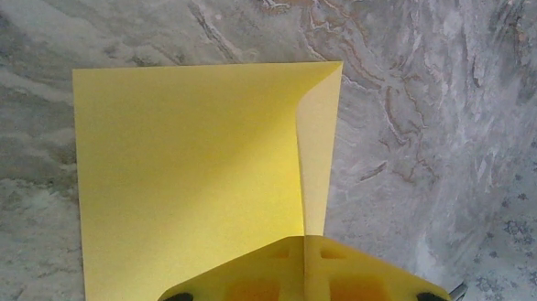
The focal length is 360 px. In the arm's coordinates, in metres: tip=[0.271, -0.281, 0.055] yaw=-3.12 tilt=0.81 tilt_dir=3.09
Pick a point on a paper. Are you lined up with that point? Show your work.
Paper: pixel (198, 157)
Going straight down, the gripper lands at: (219, 192)
Error right in the picture ≈ -0.006 m
Error up in the picture ≈ 0.016 m
Picture right, in the arm's axes = (cos(yaw), sin(yaw)) = (cos(-3.12), sin(-3.12)) = (-1.000, -0.022)
Picture up, in the arm's axes = (-sin(yaw), cos(yaw)) = (0.022, -1.000)
Move = error right · picture right + error up · picture up = -0.006 · (-1.000, -0.022) + 0.016 · (0.022, -1.000) = (0.006, -0.016) m
Target = tip + move = (0.271, -0.281) + (0.006, -0.016) = (0.277, -0.297) m
Distance to move = √(0.006² + (-0.016)²) = 0.017 m
Lined up (within 0.02 m)? 0.017 < 0.02, so yes
